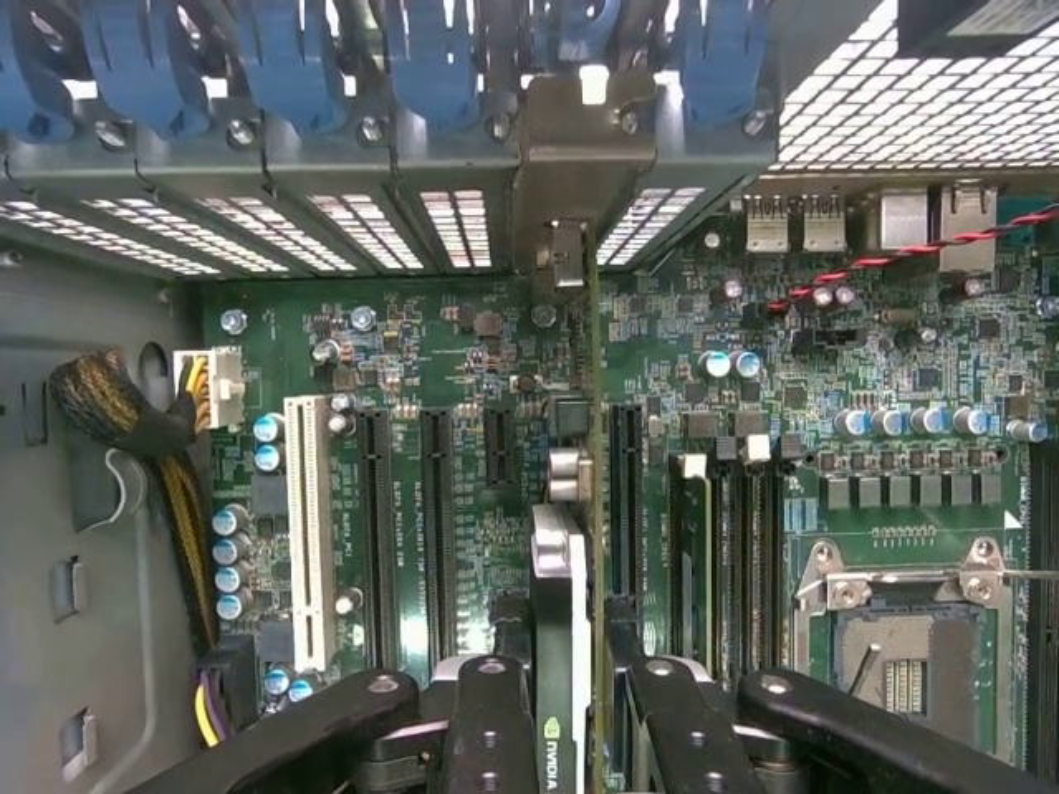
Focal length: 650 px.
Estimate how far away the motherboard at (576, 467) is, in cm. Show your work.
Physical span ≈ 27.6 cm
Edges: (210, 442), (1031, 498)
Span in pixels = √((1031 - 210)² + (498 - 442)²) = 823 px
Distance = focal length × physical span / span in pixels = 650 × 27.6 / 823 = 21.8 cm
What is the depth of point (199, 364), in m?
0.186
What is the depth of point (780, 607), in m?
0.217
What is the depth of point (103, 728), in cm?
16.5
